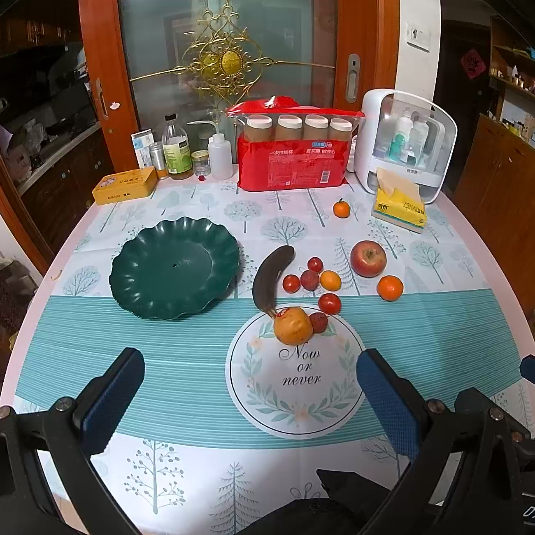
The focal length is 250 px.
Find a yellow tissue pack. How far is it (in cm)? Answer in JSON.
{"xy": [399, 208], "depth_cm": 49.0}
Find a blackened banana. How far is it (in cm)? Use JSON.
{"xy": [272, 276], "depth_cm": 40.3}
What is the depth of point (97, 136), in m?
1.543
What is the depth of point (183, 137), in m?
0.605
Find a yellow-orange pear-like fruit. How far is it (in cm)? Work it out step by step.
Location: (292, 325)
Edge pixels: (286, 308), (297, 345)
Size in the image = √((297 - 286)² + (345 - 308)²) = 39 px
Physical size ≈ 5.2 cm
Depth = focal length × physical size / size in the image = 250 × 5.2 / 39 = 33.3 cm
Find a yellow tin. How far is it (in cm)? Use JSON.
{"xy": [124, 185], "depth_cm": 60.3}
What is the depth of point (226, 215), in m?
0.555
